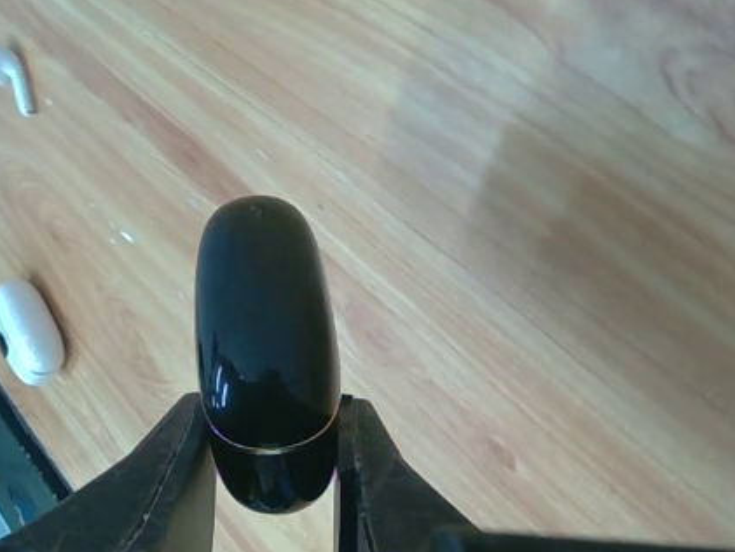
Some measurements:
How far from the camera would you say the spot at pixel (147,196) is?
About 10.8 inches.
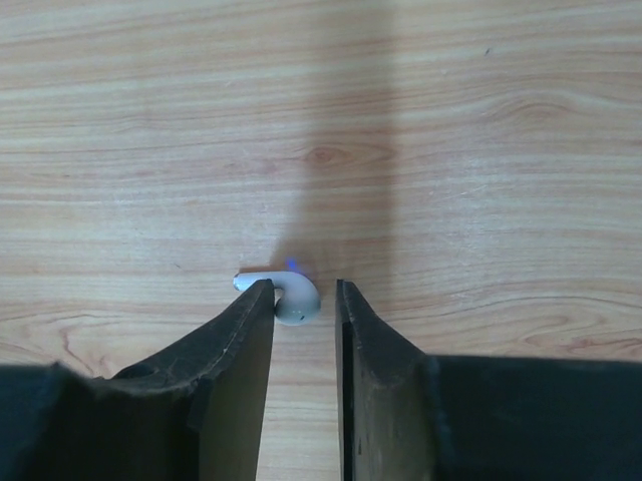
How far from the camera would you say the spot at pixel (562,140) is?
About 5.0 inches.
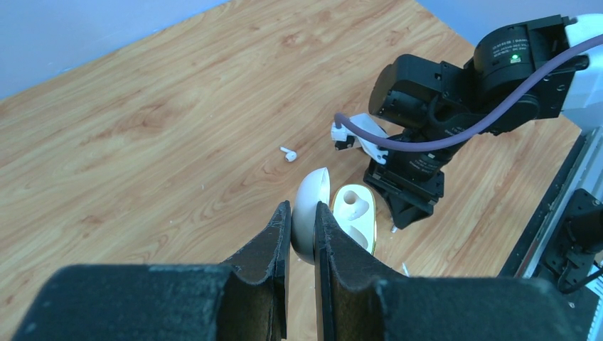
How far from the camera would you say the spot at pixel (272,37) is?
About 23.8 inches.
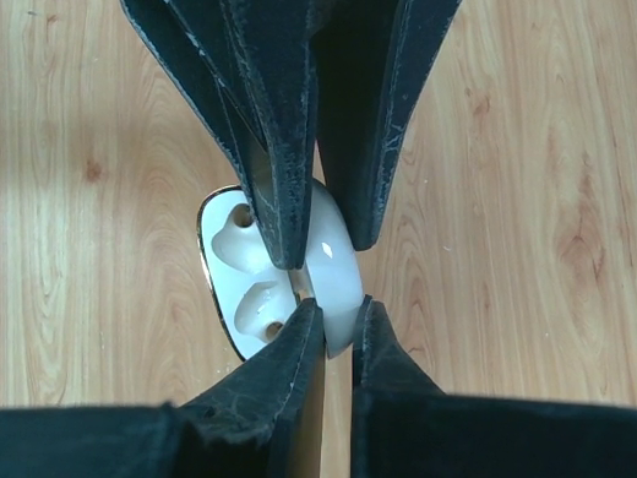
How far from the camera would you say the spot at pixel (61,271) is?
About 16.2 inches.
